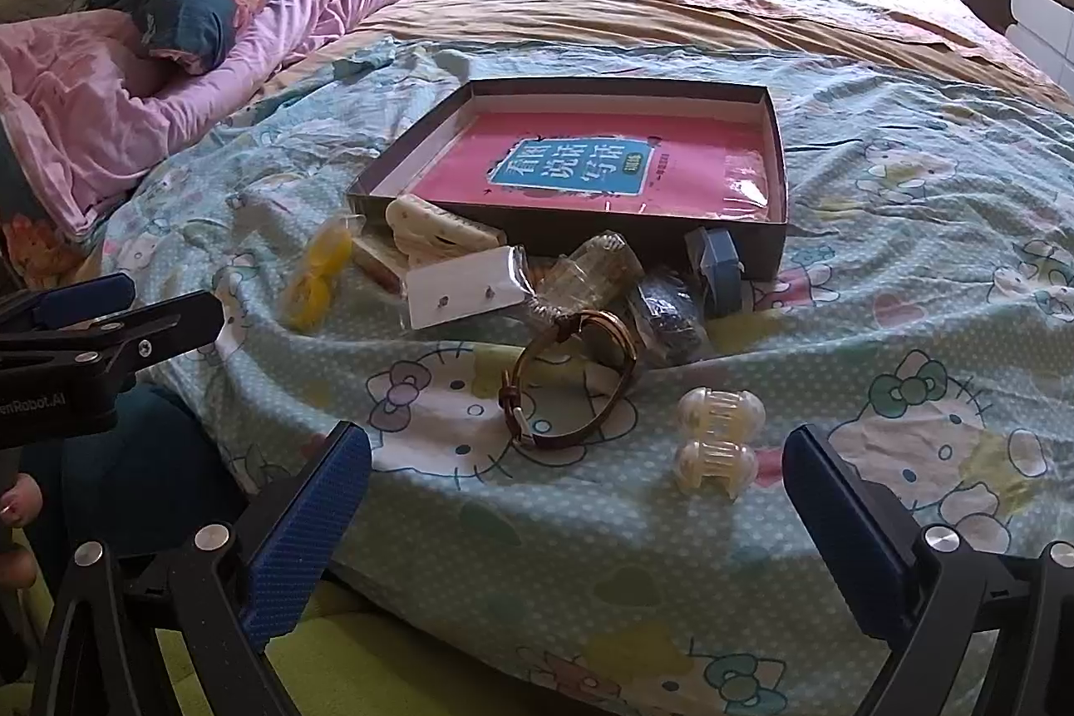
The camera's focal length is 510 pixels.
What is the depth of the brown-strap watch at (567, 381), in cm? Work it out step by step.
Physical span: about 7.4 cm
Edges: (512, 437), (625, 324)
Apparent span = sqrt((625 - 512)^2 + (437 - 324)^2) = 160 px
Distance from the camera = focal length * physical span / apparent span = 510 * 7.4 / 160 = 23.6 cm
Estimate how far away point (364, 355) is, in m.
0.264
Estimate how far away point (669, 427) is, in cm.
23.0
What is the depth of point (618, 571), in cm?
18.2
